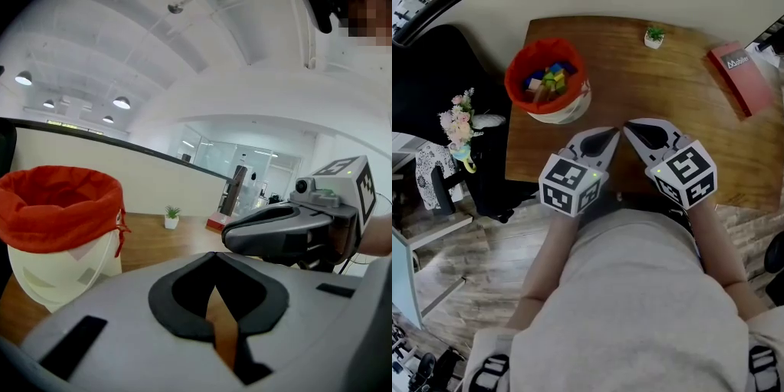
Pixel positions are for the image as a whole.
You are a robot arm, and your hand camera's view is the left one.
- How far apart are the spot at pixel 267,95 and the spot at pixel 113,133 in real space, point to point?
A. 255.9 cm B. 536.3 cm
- B. 536.3 cm
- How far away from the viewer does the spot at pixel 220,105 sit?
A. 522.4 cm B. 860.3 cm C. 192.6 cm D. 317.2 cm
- C. 192.6 cm
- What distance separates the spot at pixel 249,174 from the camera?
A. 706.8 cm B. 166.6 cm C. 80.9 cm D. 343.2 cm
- D. 343.2 cm
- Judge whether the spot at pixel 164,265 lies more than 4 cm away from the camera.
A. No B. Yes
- B. Yes
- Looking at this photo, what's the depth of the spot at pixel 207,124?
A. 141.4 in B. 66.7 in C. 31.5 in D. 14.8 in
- A. 141.4 in
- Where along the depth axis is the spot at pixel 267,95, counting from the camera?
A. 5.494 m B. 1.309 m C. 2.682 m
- B. 1.309 m
